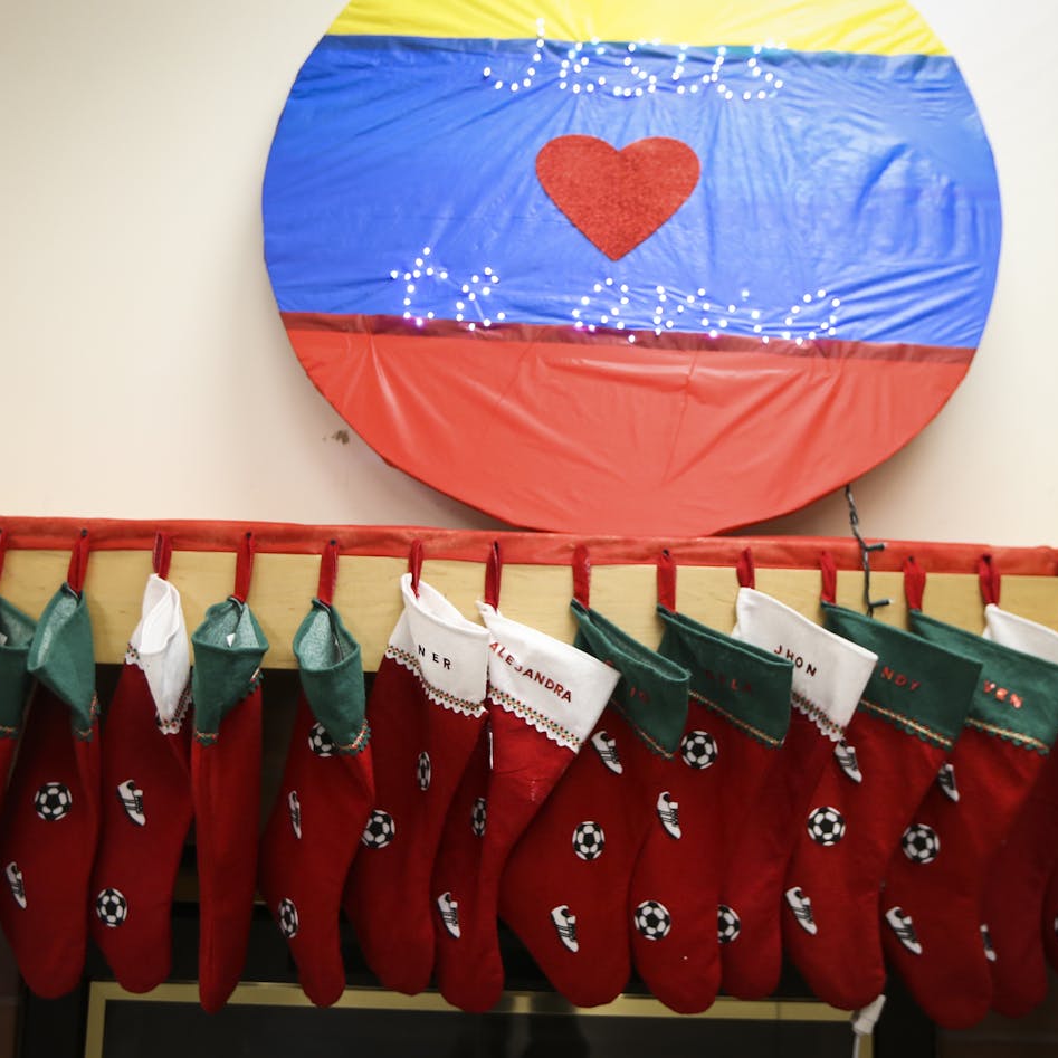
The object referred to as the red felt heart at pixel <617, 187> is roughly 18.1 centimeters long.
At its longest, the red christmas stocking at pixel <54, 802> measures roughly 46.1 centimeters.
The overall length of the green stocking cuff at pixel <1007, 686> works out to 18.4 centimeters.
